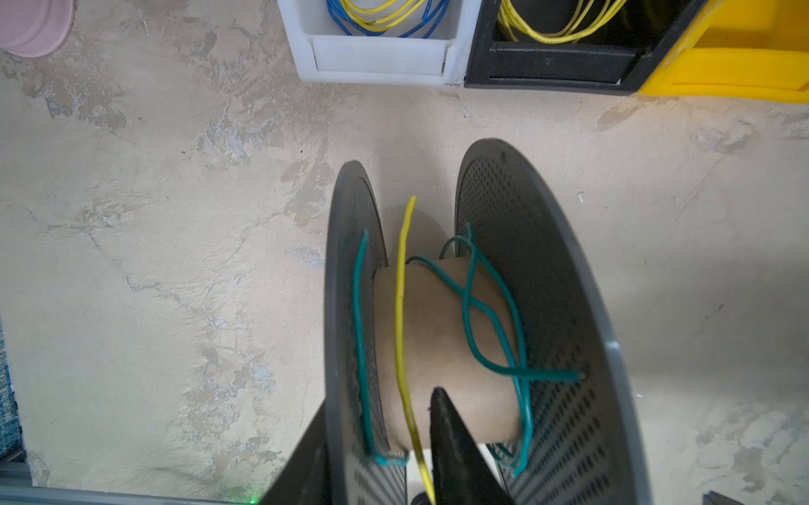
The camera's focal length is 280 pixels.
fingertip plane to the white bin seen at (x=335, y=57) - 16.9 cm
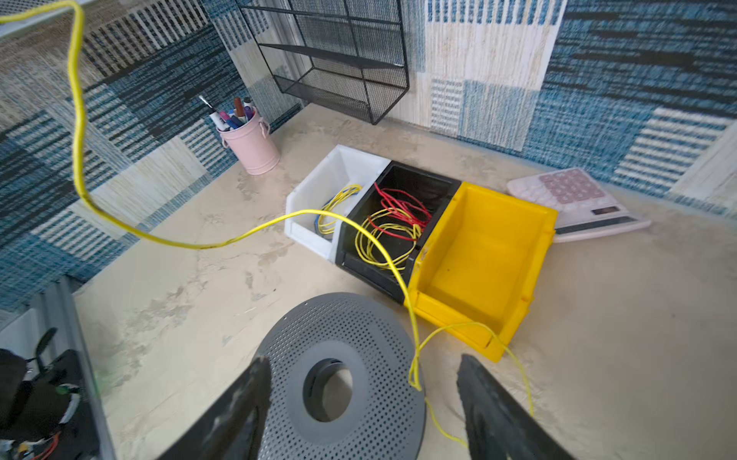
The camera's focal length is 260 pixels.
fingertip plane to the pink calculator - 26.0 cm
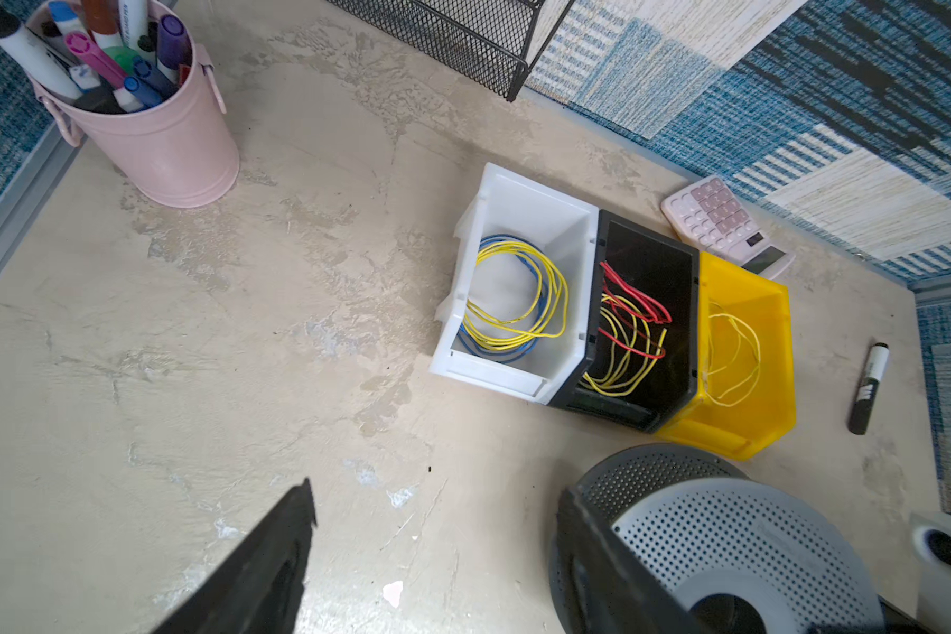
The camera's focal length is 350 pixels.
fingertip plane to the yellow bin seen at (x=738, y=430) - 21.4 cm
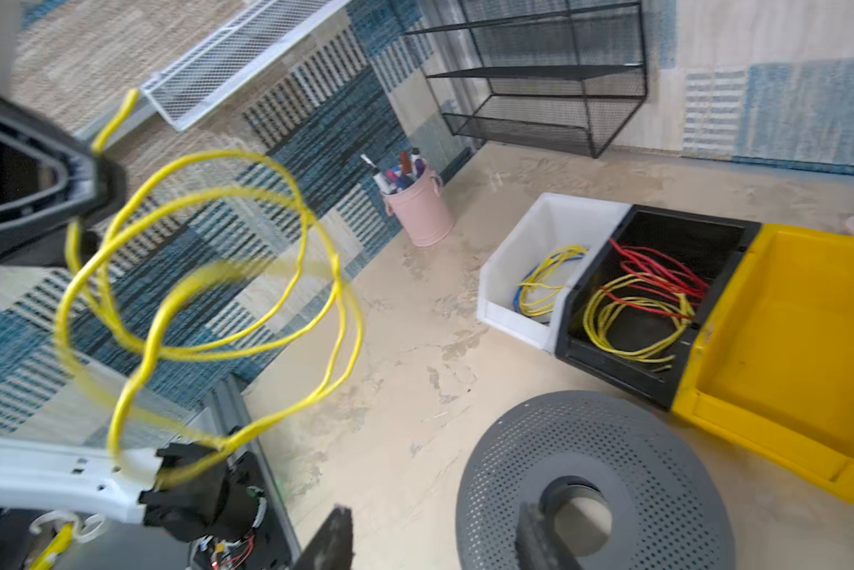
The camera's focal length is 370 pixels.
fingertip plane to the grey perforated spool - 18.0 cm
